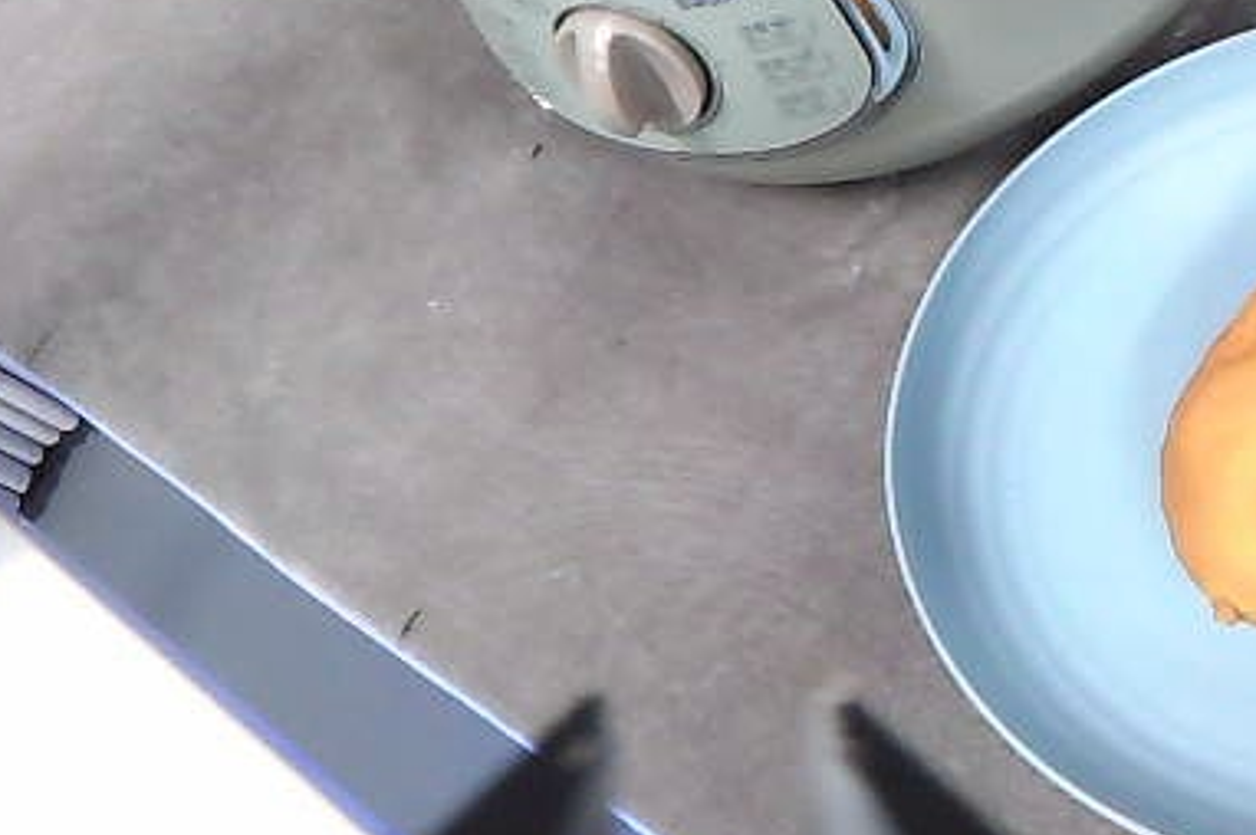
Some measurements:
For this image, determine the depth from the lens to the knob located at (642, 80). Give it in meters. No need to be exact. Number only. 0.35
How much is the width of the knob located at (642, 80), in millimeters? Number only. 39
